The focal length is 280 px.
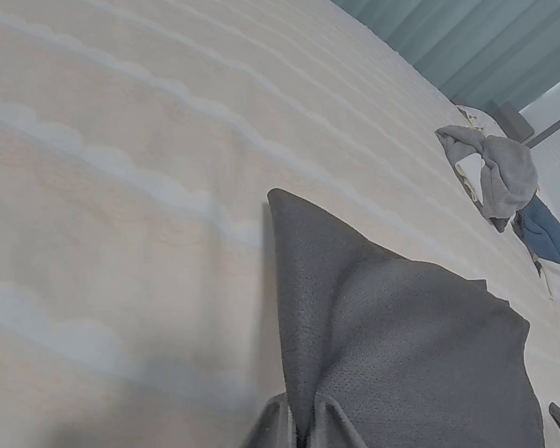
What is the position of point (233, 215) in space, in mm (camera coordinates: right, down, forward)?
(-24, -5, 143)

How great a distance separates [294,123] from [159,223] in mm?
148

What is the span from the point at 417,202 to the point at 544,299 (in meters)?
0.525

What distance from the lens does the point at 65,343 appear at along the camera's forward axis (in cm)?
7.5

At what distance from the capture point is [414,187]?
292 mm

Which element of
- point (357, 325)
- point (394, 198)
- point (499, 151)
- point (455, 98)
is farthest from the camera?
point (455, 98)

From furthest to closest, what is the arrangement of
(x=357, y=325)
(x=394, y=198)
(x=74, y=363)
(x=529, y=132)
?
1. (x=529, y=132)
2. (x=394, y=198)
3. (x=357, y=325)
4. (x=74, y=363)

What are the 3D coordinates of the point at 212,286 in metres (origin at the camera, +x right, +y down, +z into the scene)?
(-0.029, 0.026, 0.116)

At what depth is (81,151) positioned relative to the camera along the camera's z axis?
0.117 metres

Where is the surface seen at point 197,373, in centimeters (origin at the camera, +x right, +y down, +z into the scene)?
(-3.1, 5.4, 9.2)

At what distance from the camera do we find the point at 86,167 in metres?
0.114

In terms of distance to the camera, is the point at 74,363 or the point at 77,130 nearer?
the point at 74,363

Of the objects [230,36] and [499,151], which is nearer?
[230,36]

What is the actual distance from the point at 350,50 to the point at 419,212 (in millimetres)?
419

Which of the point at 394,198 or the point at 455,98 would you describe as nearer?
the point at 394,198

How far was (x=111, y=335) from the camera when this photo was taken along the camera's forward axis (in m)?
0.085

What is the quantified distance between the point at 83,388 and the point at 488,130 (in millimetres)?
1409

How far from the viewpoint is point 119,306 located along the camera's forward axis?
0.092 metres

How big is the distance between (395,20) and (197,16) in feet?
4.487

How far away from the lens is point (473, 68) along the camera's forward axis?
1.250 meters

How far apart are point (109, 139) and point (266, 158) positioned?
93mm

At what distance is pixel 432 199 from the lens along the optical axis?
12.02 inches

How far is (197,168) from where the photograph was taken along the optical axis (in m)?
0.148
